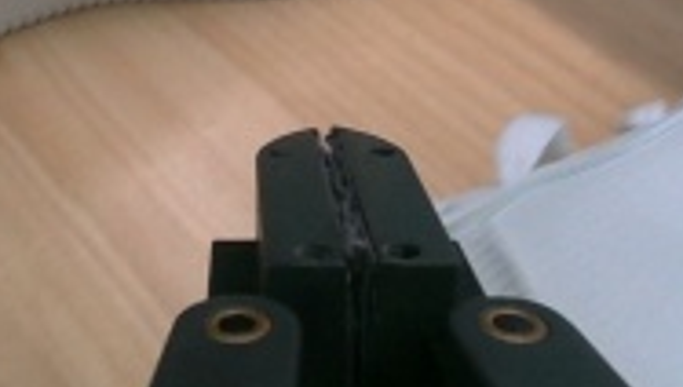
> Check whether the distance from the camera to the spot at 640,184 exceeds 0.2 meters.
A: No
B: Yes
A
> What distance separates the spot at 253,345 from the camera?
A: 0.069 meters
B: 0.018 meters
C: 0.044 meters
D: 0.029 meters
A
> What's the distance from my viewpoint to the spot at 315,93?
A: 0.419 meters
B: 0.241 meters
B
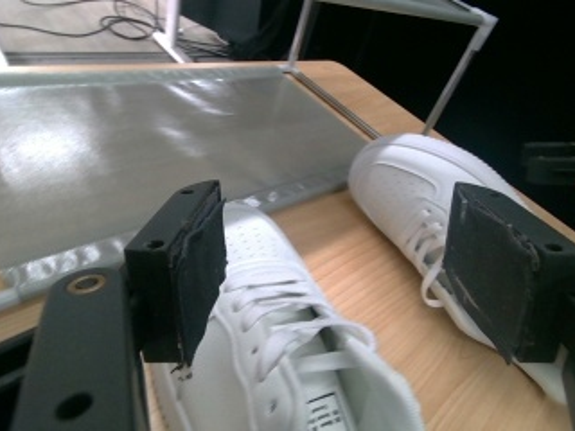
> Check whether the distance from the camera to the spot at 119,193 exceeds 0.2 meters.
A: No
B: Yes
B
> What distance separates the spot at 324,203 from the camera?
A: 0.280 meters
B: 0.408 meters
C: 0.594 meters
B
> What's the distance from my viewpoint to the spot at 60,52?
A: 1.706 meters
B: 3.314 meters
A
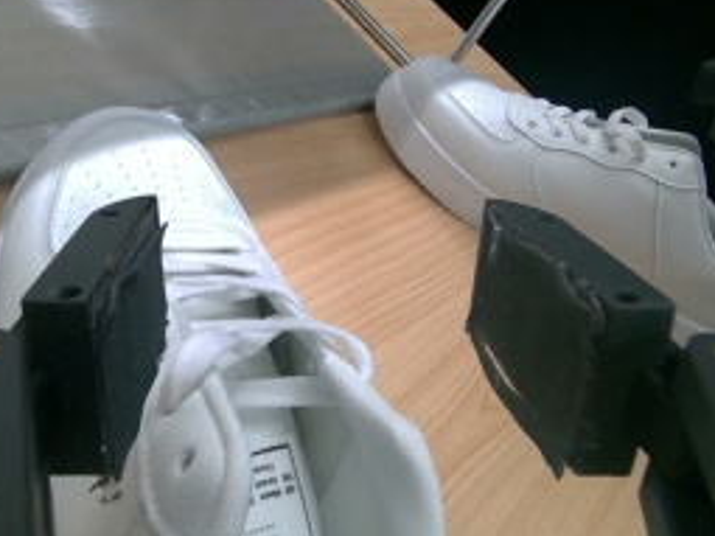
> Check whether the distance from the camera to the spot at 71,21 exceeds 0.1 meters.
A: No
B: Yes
B
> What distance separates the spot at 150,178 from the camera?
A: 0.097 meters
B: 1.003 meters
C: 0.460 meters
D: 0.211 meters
D
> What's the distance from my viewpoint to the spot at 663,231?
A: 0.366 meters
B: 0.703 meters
A
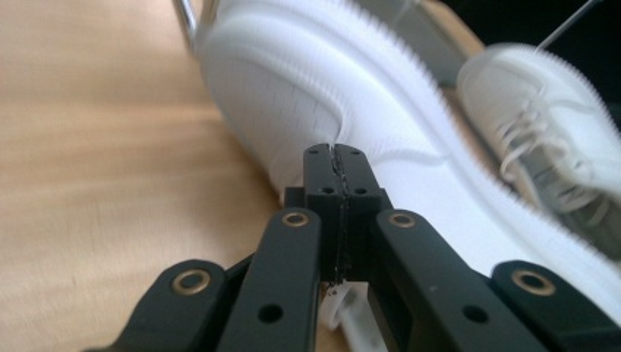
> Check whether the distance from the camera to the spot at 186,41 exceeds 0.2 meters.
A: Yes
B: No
A
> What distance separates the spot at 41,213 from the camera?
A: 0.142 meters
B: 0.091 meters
A
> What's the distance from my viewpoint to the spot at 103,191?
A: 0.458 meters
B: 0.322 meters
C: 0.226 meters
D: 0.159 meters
D
